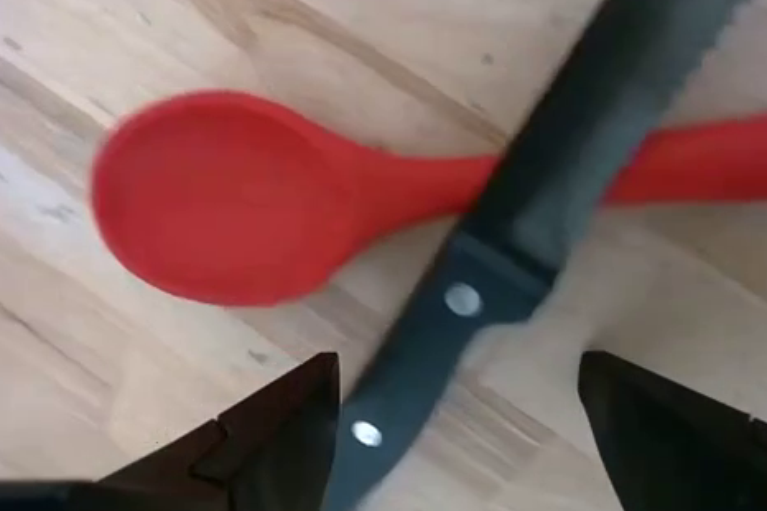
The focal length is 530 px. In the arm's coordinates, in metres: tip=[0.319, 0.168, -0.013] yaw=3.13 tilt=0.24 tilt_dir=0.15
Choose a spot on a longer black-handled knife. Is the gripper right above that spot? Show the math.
Longer black-handled knife: at (650, 32)
Where the gripper would land: (461, 370)
Offset right in the image ≈ 0.025 m
Offset up in the image ≈ 0.063 m
Image right, in the arm's axes = (cos(yaw), sin(yaw)) = (cos(3.13), sin(3.13)) = (-1.000, 0.012)
Image up, in the arm's axes = (-sin(yaw), cos(yaw)) = (-0.012, -1.000)
Move = offset right × image right + offset up × image up = 0.025 × (-1.000, 0.012) + 0.063 × (-0.012, -1.000) = (-0.026, -0.063) m
Target = tip + move = (0.319, 0.168) + (-0.026, -0.063) = (0.293, 0.105) m
Distance to move = √((-0.026)² + (-0.063)²) = 0.068 m
Lined up (within 0.02 m)? 0.068 ≥ 0.02, so no
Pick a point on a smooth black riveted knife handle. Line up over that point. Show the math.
Smooth black riveted knife handle: at (476, 294)
Where the gripper would land: (461, 370)
Offset right in the image ≈ 0.004 m
Offset up in the image ≈ 0.024 m
Image right, in the arm's axes = (cos(yaw), sin(yaw)) = (cos(3.13), sin(3.13)) = (-1.000, 0.012)
Image up, in the arm's axes = (-sin(yaw), cos(yaw)) = (-0.012, -1.000)
Move = offset right × image right + offset up × image up = 0.004 × (-1.000, 0.012) + 0.024 × (-0.012, -1.000) = (-0.004, -0.024) m
Target = tip + move = (0.319, 0.168) + (-0.004, -0.024) = (0.315, 0.144) m
Distance to move = √((-0.004)² + (-0.024)²) = 0.024 m
Already lined up (within 0.02 m)? 0.024 ≥ 0.02, so no
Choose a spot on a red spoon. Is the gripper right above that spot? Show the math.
Red spoon: at (246, 198)
Where the gripper would land: (461, 370)
Offset right in the image ≈ -0.036 m
Offset up in the image ≈ 0.038 m
Image right, in the arm's axes = (cos(yaw), sin(yaw)) = (cos(3.13), sin(3.13)) = (-1.000, 0.012)
Image up, in the arm's axes = (-sin(yaw), cos(yaw)) = (-0.012, -1.000)
Move = offset right × image right + offset up × image up = -0.036 × (-1.000, 0.012) + 0.038 × (-0.012, -1.000) = (0.036, -0.038) m
Target = tip + move = (0.319, 0.168) + (0.036, -0.038) = (0.355, 0.130) m
Distance to move = √(0.036² + (-0.038)²) = 0.052 m
Lined up (within 0.02 m)? 0.052 ≥ 0.02, so no
